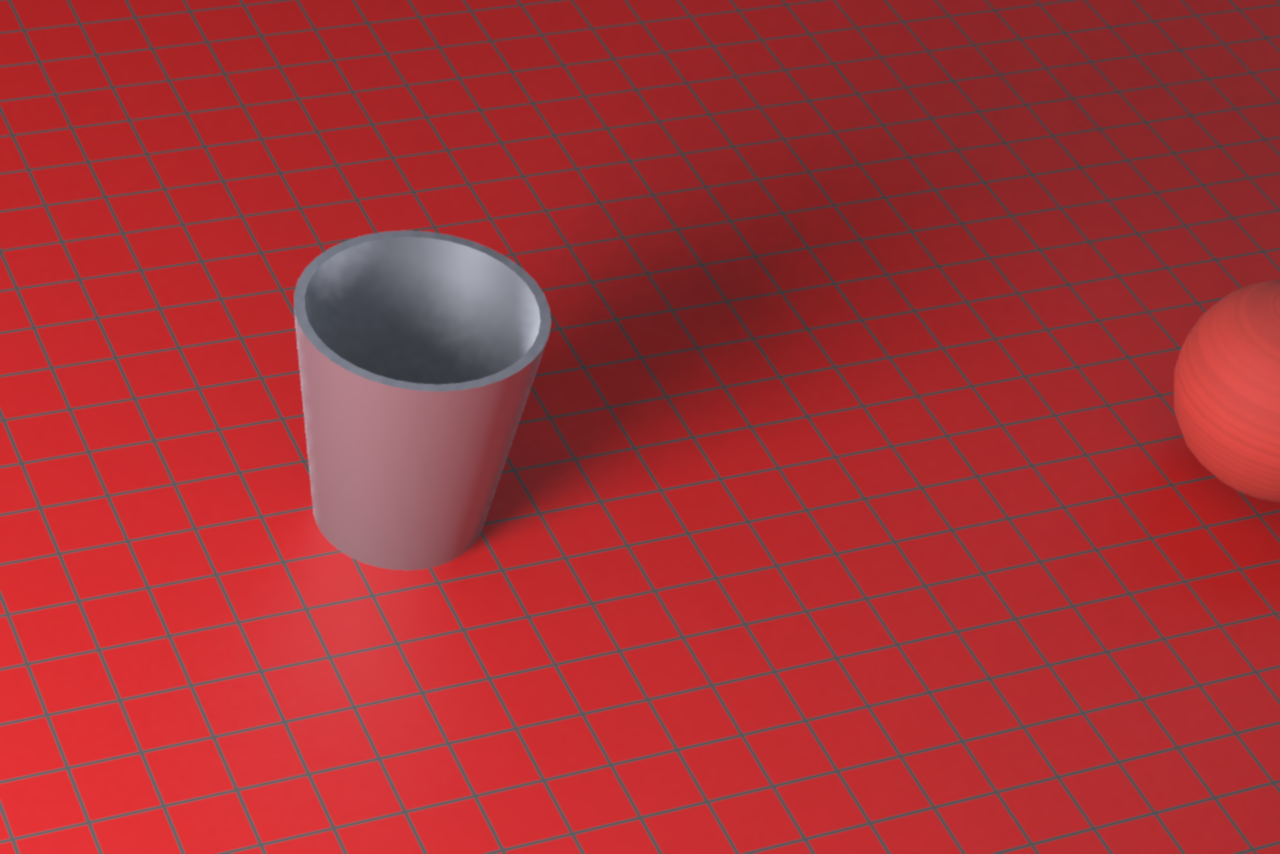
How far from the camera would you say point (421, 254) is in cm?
85.8

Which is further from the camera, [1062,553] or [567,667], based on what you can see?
[1062,553]

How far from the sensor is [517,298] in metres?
0.850

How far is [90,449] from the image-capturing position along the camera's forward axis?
2.891 feet

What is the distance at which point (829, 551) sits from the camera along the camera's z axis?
892 millimetres

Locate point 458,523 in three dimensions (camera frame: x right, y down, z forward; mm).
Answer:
(-51, 27, 853)

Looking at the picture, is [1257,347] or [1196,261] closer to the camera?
[1257,347]

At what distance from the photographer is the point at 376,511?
0.842 m

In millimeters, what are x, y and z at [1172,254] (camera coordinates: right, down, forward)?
(182, -59, 1034)

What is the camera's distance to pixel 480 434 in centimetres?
82.6

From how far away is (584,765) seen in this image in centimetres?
81.2

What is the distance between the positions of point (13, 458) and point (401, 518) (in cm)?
12.0

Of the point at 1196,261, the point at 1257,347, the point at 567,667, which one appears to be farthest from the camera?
the point at 1196,261

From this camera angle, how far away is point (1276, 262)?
1039 mm

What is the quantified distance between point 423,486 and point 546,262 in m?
0.166

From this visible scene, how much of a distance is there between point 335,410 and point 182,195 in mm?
187

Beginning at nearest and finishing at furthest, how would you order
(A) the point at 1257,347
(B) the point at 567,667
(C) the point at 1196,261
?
(B) the point at 567,667 → (A) the point at 1257,347 → (C) the point at 1196,261

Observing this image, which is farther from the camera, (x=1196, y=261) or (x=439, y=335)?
(x=1196, y=261)

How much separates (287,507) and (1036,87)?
0.368m

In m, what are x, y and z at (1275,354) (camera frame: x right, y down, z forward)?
(0.189, -0.022, 0.899)

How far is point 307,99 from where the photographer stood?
1.032 metres

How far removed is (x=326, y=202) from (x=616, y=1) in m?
0.172

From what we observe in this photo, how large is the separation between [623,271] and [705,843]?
0.247m
